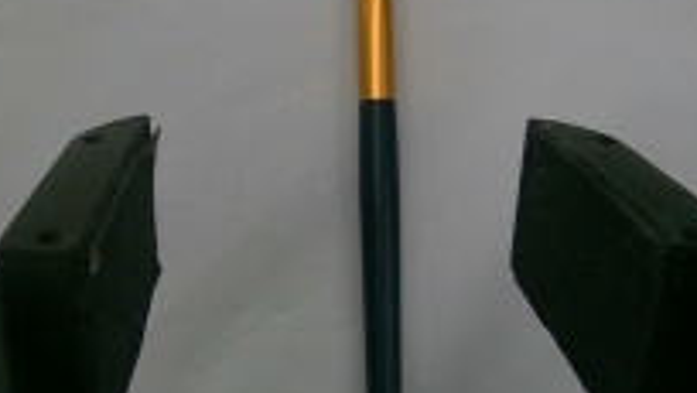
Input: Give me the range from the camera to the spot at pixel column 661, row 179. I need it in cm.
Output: 8.8 cm
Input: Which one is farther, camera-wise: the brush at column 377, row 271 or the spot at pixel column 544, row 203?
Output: The brush at column 377, row 271
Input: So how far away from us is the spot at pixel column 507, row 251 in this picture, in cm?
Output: 16.0 cm
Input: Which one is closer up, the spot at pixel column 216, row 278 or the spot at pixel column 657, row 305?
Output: The spot at pixel column 657, row 305
